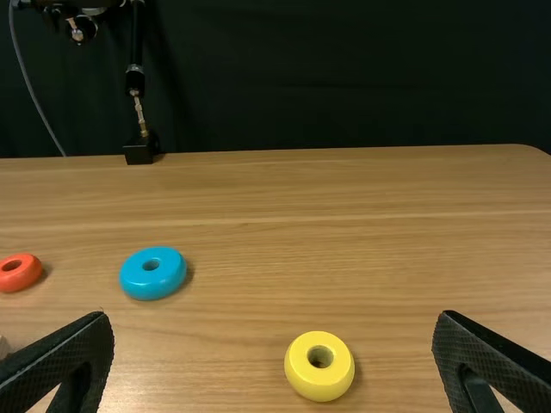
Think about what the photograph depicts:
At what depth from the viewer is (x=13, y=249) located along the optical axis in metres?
0.386

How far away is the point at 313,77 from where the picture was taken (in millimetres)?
645

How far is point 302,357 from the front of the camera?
0.766 ft

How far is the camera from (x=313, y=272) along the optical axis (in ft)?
1.105

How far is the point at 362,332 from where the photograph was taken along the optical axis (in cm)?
27.4

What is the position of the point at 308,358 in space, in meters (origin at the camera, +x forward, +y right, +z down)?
(0.236, 0.027, 0.107)

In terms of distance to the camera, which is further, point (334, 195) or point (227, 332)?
point (334, 195)

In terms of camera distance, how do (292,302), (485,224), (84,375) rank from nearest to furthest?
1. (84,375)
2. (292,302)
3. (485,224)

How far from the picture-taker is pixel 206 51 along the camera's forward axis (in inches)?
25.10

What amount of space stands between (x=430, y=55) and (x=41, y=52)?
2.422ft

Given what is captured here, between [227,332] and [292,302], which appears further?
[292,302]

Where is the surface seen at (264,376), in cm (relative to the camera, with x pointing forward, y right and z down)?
(24.4, -0.4, 12.4)

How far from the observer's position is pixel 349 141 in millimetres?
701

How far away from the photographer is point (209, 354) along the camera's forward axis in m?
0.261

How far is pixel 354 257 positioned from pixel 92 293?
0.264 m

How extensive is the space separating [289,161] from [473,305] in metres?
0.354

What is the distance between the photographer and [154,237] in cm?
39.8

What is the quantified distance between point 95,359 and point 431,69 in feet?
2.310

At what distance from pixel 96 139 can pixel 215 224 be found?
47.1 cm

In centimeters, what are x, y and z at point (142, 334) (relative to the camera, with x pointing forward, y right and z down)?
(27.9, -10.7, 10.6)

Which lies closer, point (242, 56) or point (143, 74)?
point (143, 74)

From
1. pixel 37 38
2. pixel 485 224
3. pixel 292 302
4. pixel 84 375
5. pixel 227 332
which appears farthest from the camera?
pixel 37 38

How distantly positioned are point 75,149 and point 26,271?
1.629ft
